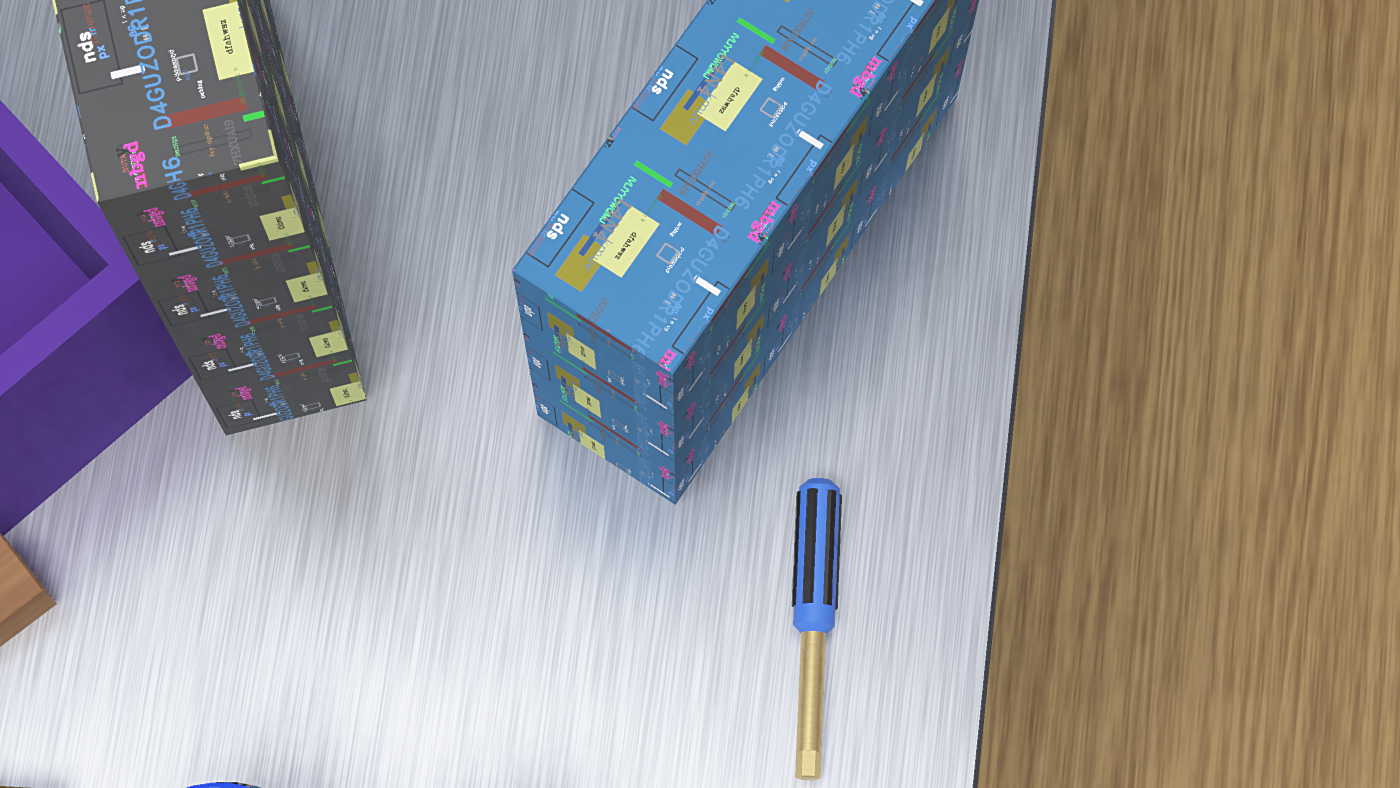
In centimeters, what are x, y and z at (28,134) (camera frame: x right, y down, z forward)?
(-24.0, -9.3, 109.3)

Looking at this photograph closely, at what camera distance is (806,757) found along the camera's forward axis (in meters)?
1.140

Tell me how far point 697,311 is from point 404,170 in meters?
0.244

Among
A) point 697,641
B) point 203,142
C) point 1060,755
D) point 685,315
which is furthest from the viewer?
point 1060,755

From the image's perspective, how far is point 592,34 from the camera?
48.56 inches

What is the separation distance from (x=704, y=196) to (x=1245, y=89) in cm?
120.9

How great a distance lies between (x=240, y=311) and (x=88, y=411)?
0.381 feet

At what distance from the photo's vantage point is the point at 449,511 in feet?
3.867

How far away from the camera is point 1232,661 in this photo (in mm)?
2047

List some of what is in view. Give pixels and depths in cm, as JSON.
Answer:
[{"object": "box", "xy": [725, 216], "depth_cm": 102.1}]

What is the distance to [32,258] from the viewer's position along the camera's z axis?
1203mm

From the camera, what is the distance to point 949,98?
1.209 meters

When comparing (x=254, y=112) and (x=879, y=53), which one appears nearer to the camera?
(x=254, y=112)

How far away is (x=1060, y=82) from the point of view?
2161 millimetres

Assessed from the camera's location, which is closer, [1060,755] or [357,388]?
[357,388]

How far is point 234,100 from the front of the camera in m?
0.936

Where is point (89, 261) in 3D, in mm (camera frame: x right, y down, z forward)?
(-227, -49, 1138)

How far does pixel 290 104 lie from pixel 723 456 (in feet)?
0.703
